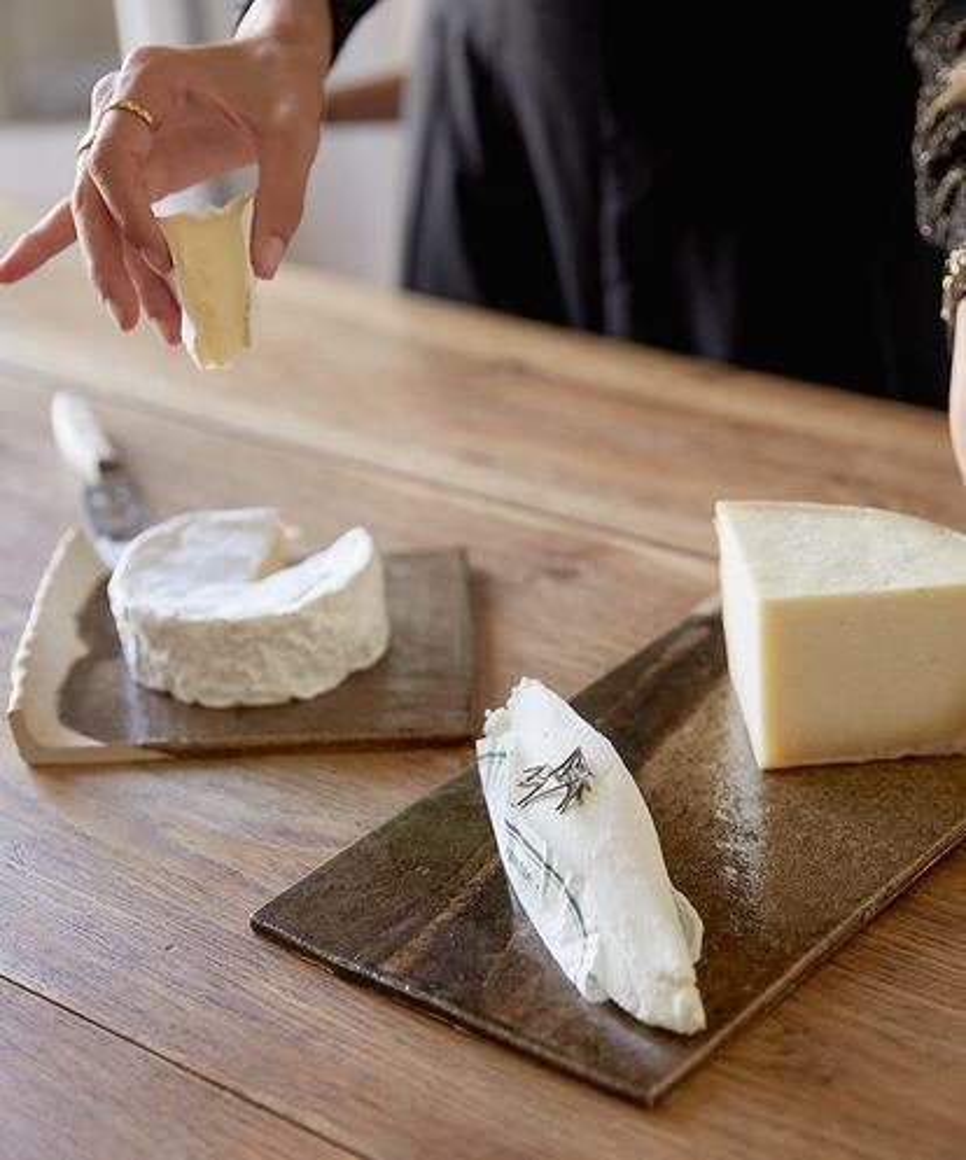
How wide does the pale yellow cheese near (213,281) measure in cm? Just the number. -> 2.8
Please, the length of the pale yellow cheese near (213,281) in cm? Just the number. -> 5.9
The light ceramic platter near (157,727) — real length in cm? Just the number. -> 16.9
How far apart, point to point, are the pale yellow cheese near (213,281) and the light ceramic platter near (157,727) in cm? Just the number. -> 17.2
